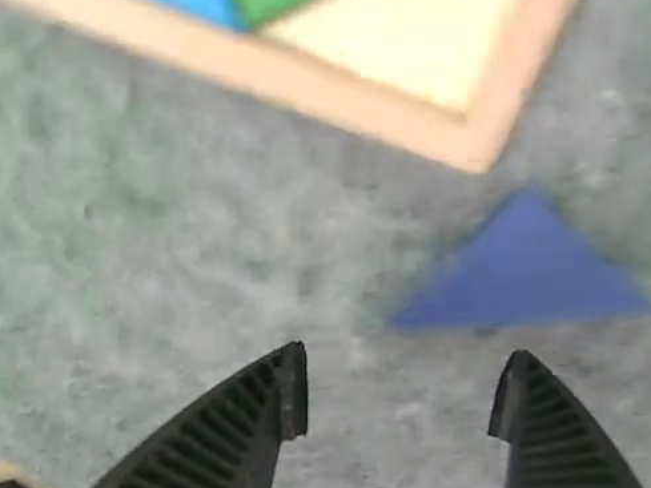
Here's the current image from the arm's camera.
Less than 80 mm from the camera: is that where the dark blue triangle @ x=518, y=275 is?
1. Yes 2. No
2.
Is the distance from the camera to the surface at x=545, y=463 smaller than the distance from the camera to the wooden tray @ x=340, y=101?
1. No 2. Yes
2.
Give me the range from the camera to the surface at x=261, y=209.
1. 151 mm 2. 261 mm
1.
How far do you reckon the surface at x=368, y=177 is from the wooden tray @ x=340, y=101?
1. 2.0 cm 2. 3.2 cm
1.
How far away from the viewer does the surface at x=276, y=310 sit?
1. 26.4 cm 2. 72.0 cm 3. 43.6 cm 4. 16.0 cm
4.
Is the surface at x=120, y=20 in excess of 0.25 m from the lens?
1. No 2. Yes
1.
